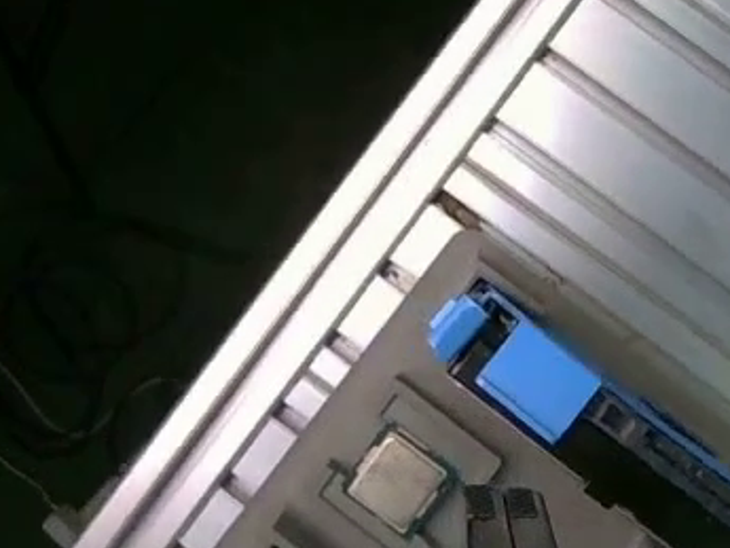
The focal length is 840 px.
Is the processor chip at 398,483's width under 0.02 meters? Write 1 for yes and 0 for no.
0
